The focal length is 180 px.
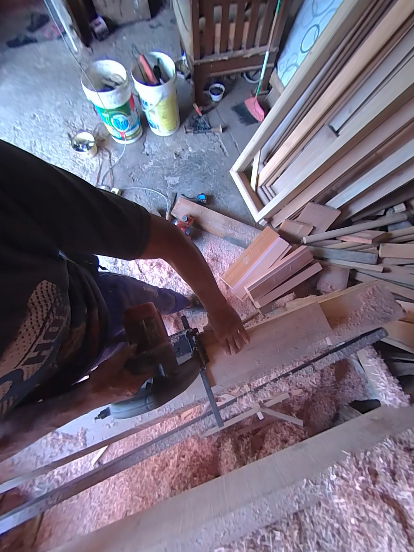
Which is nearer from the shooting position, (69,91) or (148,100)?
(148,100)

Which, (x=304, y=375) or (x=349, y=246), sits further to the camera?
(x=349, y=246)

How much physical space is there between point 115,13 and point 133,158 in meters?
1.314

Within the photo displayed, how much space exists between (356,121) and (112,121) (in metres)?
1.487

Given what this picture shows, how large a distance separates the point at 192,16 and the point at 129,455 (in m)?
2.192

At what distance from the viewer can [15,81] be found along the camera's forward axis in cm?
154.8

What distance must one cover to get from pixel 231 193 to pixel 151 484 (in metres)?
1.771

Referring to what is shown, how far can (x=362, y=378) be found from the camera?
95.5 centimetres

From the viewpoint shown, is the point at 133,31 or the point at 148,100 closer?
the point at 148,100

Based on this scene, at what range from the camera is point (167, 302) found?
31.99 inches

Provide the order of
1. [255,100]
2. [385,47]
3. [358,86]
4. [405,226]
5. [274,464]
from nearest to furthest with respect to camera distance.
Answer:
1. [274,464]
2. [385,47]
3. [358,86]
4. [405,226]
5. [255,100]

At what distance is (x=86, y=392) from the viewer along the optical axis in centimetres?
30.3

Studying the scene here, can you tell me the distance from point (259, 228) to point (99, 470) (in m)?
1.485

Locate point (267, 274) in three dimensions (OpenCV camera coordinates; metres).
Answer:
(0.391, -0.008, 1.183)

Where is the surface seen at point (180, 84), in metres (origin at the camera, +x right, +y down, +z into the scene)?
(-0.230, -1.688, 1.601)

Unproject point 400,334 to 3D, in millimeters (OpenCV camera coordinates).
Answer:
(916, 276, 861)

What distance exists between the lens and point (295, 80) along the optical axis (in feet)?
3.342

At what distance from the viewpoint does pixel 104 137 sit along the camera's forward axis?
58.22 inches

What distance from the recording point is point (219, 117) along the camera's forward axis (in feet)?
5.127

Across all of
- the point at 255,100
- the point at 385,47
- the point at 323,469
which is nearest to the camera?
the point at 323,469

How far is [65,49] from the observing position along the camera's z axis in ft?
5.033

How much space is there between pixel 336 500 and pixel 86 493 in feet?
4.211

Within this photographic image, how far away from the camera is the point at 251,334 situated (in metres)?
0.567
